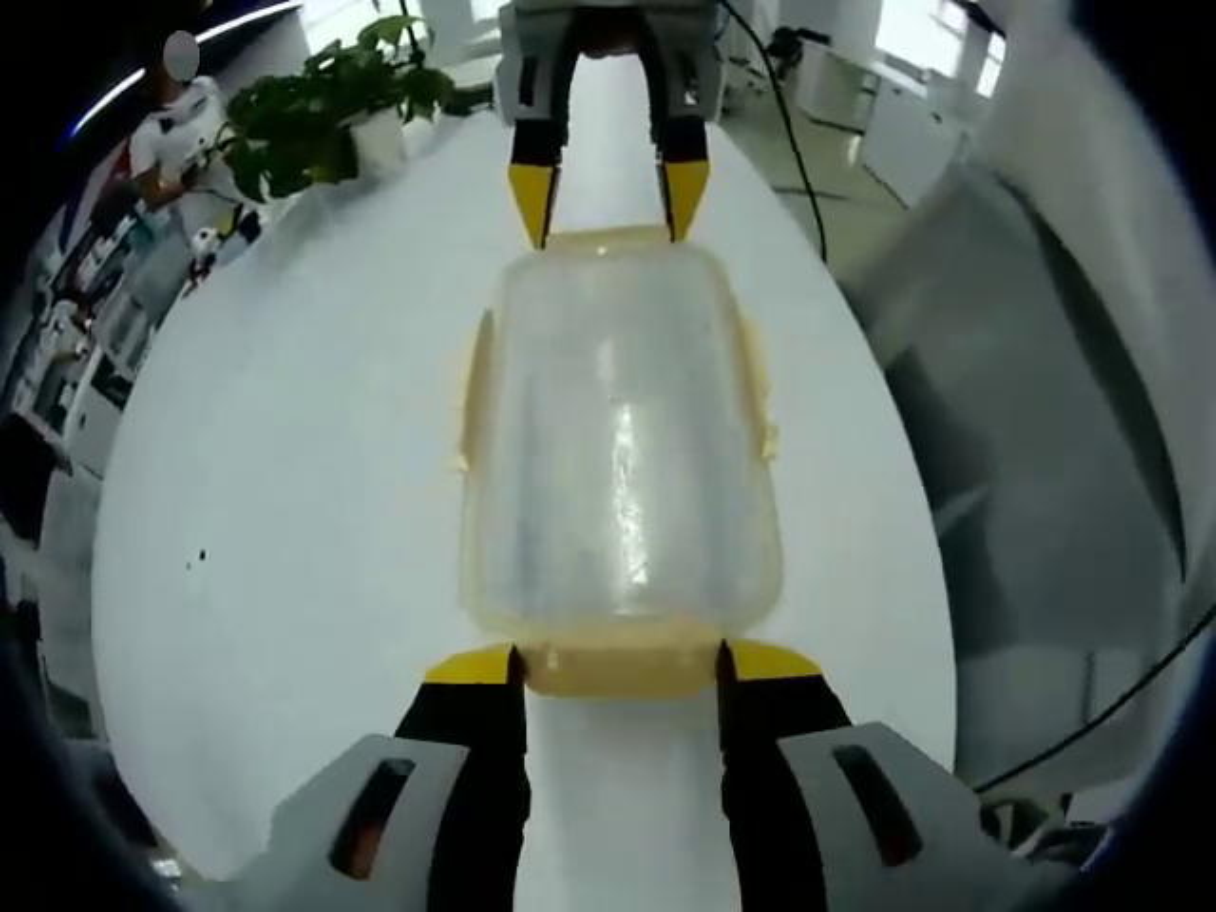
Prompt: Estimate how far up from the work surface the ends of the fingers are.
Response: 3.2 inches.

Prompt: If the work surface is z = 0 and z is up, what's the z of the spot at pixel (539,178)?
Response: 5.0 inches.

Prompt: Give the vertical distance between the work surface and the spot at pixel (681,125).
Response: 5.9 inches.

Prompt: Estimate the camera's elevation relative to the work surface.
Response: 8.5 inches.

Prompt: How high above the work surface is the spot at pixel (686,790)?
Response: 0.0 inches.

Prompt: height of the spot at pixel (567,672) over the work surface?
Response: 3.6 inches.

